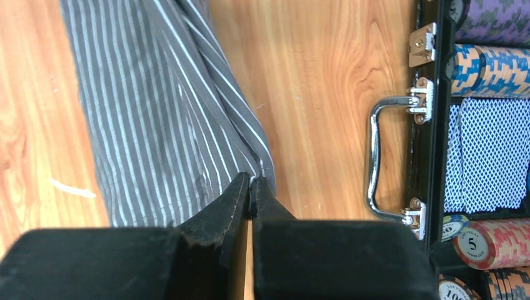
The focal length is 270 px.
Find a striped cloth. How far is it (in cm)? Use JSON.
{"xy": [177, 134], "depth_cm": 20.5}
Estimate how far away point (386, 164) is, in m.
0.240
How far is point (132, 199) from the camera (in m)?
0.201
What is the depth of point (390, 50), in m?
0.232
